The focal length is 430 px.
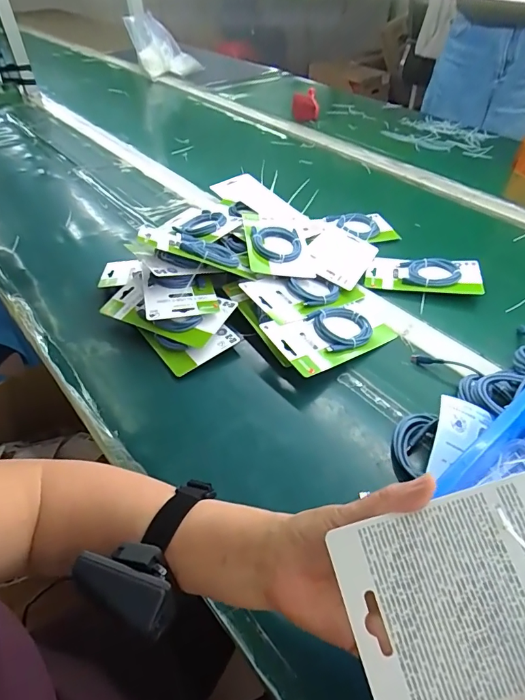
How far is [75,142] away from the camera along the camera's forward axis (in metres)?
1.152

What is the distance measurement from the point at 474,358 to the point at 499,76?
994 mm

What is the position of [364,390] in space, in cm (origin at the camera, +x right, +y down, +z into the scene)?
(12.8, 5.1, 54.0)

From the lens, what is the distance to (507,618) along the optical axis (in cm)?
22.2

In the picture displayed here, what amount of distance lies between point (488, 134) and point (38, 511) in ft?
4.542

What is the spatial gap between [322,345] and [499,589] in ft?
1.205

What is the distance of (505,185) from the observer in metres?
1.052

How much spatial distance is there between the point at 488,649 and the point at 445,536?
55mm

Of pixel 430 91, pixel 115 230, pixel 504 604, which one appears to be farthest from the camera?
pixel 430 91

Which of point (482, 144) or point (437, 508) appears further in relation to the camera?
point (482, 144)

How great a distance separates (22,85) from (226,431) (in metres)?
1.582

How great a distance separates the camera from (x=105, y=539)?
12.80 inches

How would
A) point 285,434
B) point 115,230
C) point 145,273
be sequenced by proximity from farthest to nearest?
point 115,230, point 145,273, point 285,434

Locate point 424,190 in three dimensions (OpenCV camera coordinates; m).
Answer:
(0.370, -0.365, 0.983)

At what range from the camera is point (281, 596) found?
266 mm

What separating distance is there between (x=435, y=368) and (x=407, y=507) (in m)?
0.360

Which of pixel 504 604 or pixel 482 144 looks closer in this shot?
pixel 504 604

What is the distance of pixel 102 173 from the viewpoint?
103.2 cm

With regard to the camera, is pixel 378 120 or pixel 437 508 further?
pixel 378 120

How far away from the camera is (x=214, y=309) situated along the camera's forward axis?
607 millimetres

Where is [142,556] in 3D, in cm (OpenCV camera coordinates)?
(-7.9, 13.6, 28.3)

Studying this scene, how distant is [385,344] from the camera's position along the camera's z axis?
59.7cm

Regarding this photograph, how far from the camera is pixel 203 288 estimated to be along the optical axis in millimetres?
633
